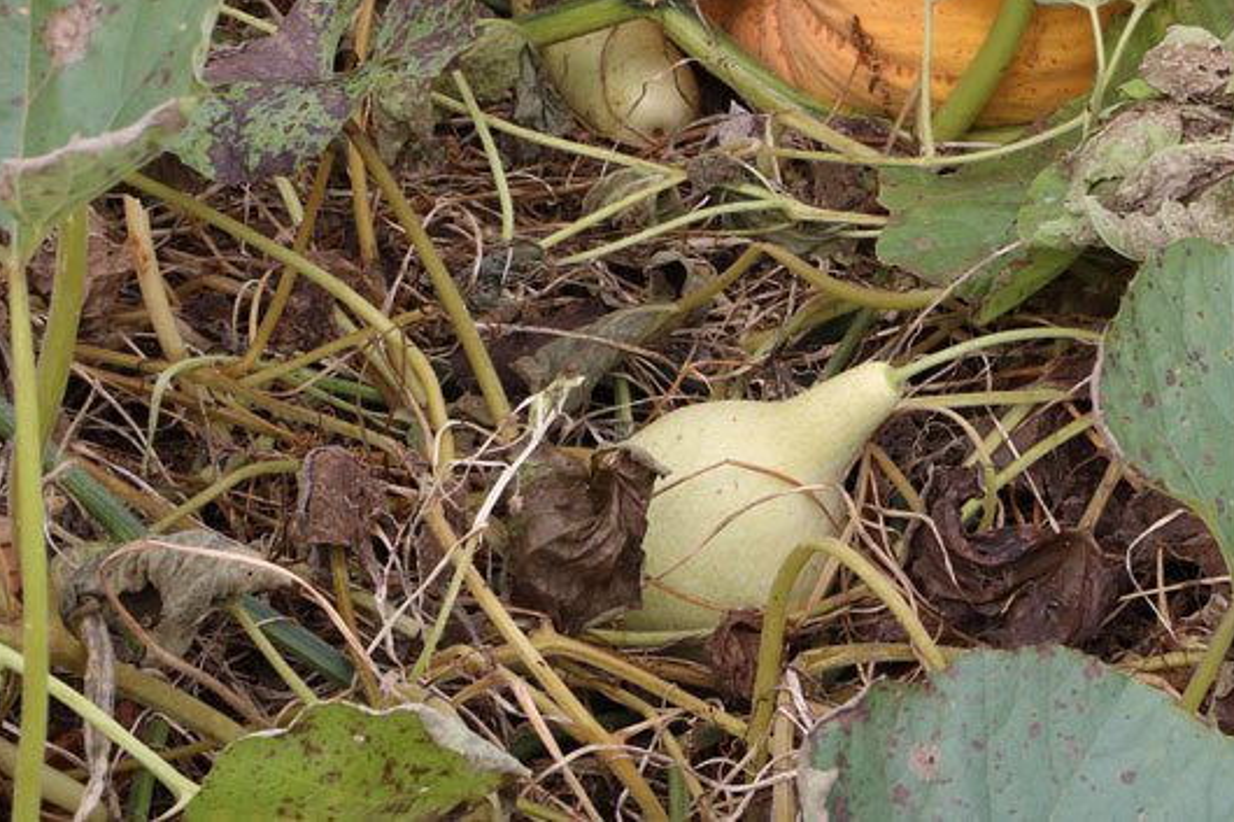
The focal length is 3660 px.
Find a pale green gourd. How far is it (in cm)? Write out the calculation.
Position in the image: (748, 494)
Opposite edges: (620, 625), (876, 364)
Size in pixels = sqrt((876 - 620)^2 + (625 - 364)^2) = 366 px
True size: about 15.9 cm
Depth = focal length * true size / size in pixels = 3660 * 15.9 / 366 = 159.0 cm
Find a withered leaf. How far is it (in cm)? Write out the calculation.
Position in the image: (1009, 576)
Opposite edges: (916, 536), (1107, 615)
Size in pixels = sqrt((1107 - 916)^2 + (615 - 536)^2) = 207 px
True size: about 8.8 cm
Depth = focal length * true size / size in pixels = 3660 * 8.8 / 207 = 155.6 cm
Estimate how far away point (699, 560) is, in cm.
158.2
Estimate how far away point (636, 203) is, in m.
1.842
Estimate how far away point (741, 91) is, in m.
1.915
